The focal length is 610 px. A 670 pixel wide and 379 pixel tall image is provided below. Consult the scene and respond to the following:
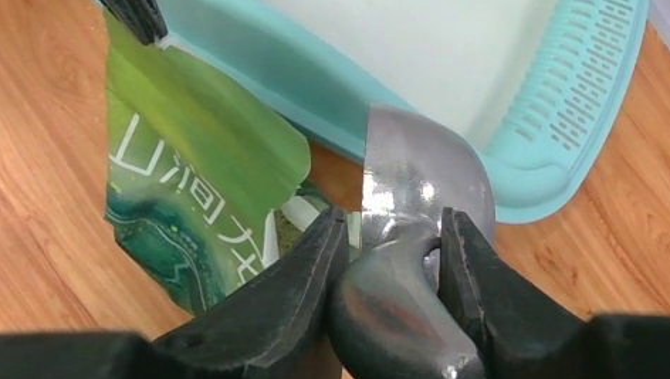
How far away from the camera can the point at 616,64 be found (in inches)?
20.35

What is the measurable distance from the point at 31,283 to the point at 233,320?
0.486m

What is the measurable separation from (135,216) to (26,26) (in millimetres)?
242

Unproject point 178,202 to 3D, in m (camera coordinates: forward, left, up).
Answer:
(0.398, 0.098, -0.007)

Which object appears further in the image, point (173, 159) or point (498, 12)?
point (498, 12)

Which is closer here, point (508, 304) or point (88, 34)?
point (508, 304)

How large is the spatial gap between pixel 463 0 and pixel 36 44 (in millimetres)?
401

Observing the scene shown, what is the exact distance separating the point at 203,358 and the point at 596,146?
51.4cm

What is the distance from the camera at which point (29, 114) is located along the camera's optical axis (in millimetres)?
526

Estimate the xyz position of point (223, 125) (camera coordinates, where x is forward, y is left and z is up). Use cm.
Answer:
(31.6, 5.6, 3.3)

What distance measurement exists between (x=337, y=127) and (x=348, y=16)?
0.534 feet

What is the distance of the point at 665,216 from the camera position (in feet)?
2.066

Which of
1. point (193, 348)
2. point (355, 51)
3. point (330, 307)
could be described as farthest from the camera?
point (355, 51)

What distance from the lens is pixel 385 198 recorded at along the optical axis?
0.160 meters

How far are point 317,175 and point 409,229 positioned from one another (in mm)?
417

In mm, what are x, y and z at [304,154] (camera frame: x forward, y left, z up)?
(293, 14, 17)

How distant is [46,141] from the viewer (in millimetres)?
526

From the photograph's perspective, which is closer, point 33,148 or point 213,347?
point 213,347

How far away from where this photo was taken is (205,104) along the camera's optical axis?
12.37 inches

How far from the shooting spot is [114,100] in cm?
35.2

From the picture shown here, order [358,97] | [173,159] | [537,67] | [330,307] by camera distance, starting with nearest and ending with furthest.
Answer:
[330,307] → [173,159] → [358,97] → [537,67]

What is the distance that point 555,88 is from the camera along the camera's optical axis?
50.8 cm

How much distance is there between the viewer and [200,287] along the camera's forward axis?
428 mm
